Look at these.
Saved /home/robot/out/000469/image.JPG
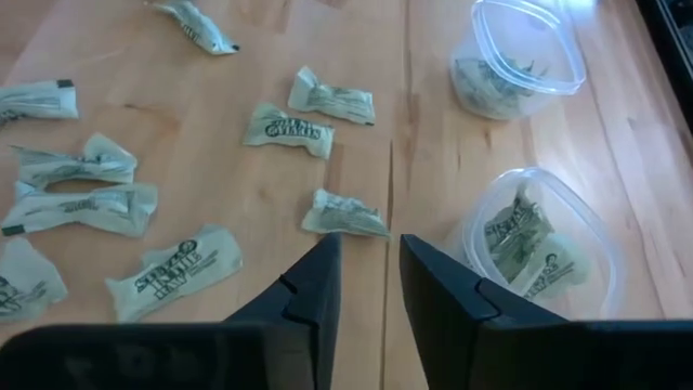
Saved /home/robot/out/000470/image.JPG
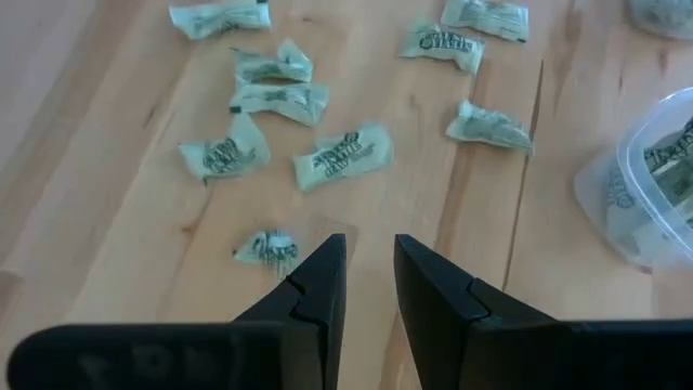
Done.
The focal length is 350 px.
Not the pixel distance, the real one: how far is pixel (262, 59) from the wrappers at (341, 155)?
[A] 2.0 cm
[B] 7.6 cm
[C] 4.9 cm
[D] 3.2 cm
[B] 7.6 cm

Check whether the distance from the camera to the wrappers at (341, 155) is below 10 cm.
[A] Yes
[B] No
[B] No

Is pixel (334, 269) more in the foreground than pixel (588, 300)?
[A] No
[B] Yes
[B] Yes

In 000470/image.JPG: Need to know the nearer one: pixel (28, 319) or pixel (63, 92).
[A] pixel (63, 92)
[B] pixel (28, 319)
[B] pixel (28, 319)

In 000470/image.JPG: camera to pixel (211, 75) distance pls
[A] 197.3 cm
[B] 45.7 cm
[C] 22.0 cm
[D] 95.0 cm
[C] 22.0 cm

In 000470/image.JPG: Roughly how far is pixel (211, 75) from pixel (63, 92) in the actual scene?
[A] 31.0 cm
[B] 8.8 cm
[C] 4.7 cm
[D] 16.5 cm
[B] 8.8 cm

